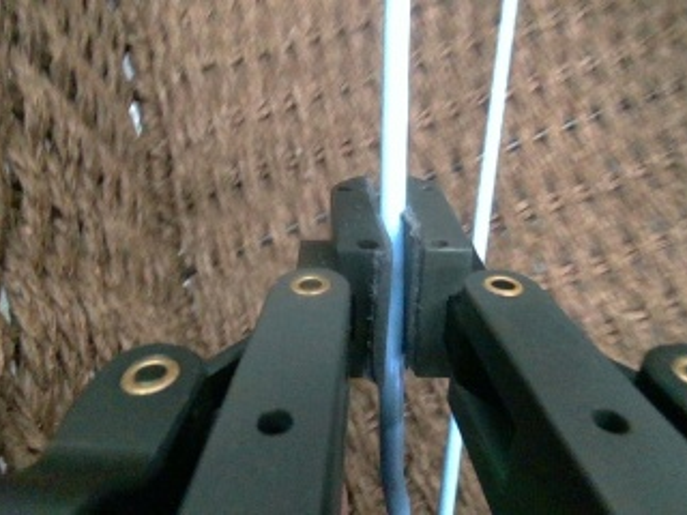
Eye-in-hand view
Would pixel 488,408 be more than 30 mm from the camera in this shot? Yes
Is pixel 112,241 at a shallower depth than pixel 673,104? Yes
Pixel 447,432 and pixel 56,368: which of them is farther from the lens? Pixel 447,432 is further.
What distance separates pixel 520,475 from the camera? The camera is 61 mm from pixel 520,475.
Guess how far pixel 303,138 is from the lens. Depth: 183 mm.
